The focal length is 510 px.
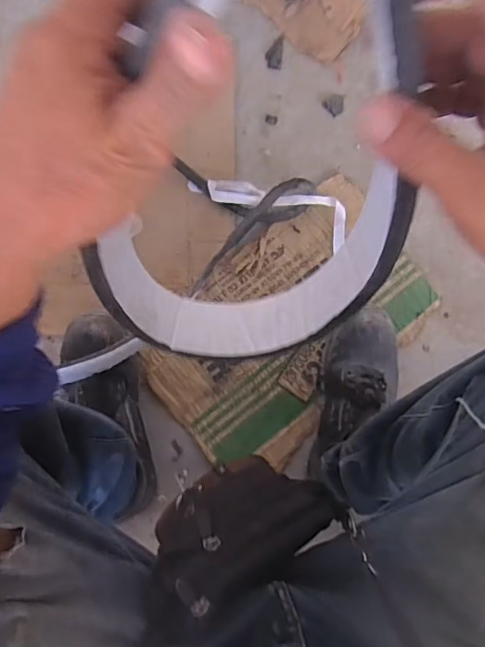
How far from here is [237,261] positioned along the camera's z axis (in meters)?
0.763

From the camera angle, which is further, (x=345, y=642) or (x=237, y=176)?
(x=237, y=176)

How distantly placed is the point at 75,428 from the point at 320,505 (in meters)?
0.248

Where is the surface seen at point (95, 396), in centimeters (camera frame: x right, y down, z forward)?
(-18.8, 9.3, 65.3)

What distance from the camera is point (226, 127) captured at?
0.779 m

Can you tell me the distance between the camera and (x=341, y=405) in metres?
0.672

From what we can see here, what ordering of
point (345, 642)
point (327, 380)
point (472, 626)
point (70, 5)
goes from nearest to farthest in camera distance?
point (70, 5) → point (472, 626) → point (345, 642) → point (327, 380)

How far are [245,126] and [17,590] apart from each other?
0.679 metres

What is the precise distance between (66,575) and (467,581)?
0.882 feet

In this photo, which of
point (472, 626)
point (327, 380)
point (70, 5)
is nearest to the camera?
point (70, 5)

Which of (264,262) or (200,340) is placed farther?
(264,262)

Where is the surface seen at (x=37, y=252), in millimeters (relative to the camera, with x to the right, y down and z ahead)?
(-84, -29, 208)

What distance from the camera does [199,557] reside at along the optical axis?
15.22 inches

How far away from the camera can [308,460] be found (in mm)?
750

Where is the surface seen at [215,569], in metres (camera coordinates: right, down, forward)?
(-0.020, 0.182, 0.375)

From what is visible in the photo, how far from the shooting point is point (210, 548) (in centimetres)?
39.2

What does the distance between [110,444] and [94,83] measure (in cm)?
39.7

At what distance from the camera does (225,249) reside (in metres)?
0.742

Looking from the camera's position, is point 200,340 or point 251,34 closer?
point 200,340

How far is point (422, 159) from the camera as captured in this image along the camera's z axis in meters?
0.225

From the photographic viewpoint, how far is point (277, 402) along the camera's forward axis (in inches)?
29.82

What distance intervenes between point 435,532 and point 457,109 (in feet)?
0.914

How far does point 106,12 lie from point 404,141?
0.134 metres
